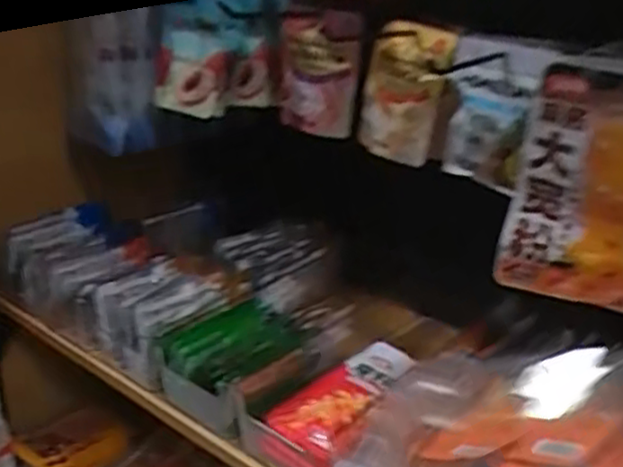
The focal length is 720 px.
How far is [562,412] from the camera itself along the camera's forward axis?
0.505 m

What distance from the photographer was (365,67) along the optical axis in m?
0.644

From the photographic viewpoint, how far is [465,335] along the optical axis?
608mm

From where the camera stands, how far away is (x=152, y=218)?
81.3 centimetres

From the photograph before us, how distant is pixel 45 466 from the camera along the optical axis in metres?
0.806

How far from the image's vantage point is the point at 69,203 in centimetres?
78.4

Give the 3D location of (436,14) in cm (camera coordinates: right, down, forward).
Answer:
(11.5, -20.1, 65.6)

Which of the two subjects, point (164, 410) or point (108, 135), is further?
point (108, 135)

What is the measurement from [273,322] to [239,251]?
119mm

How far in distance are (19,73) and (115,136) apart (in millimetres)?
130

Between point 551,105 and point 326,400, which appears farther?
point 326,400

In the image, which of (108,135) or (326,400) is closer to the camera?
(326,400)

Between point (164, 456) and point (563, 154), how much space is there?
1.910 ft

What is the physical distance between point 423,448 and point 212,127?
34.3cm

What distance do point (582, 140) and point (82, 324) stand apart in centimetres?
46.1

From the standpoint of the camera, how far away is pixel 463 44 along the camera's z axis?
557 millimetres

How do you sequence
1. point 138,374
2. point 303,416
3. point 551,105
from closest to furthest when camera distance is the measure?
point 551,105, point 303,416, point 138,374

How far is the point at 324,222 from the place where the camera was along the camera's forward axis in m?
0.759

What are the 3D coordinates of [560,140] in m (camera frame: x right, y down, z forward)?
(0.156, -0.058, 0.445)

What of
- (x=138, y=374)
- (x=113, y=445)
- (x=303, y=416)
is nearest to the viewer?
(x=303, y=416)

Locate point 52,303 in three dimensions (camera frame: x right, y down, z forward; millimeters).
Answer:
(-241, 65, 679)

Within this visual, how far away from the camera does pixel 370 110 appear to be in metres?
0.651

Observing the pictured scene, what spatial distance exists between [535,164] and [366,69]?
0.783 feet
